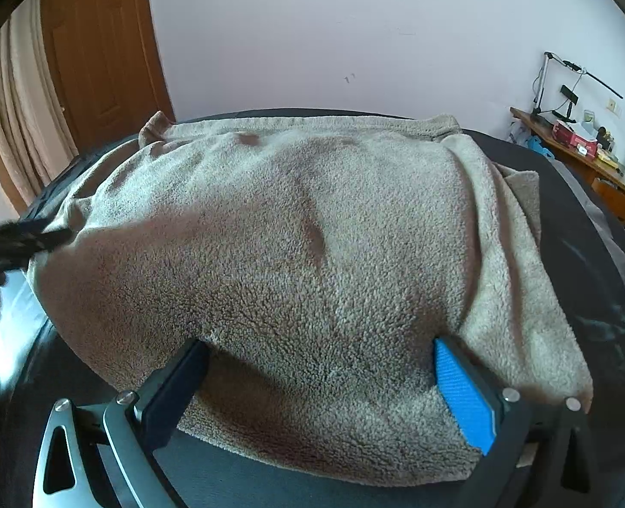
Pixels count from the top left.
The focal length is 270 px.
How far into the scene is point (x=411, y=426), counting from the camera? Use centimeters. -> 8.1 centimeters
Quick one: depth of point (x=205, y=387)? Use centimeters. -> 9.6 centimeters
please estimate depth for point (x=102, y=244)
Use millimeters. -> 122 millimeters
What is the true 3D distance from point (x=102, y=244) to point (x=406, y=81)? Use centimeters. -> 142.3 centimeters
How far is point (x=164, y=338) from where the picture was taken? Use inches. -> 4.1 inches
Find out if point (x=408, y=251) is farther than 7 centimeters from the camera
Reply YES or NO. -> YES
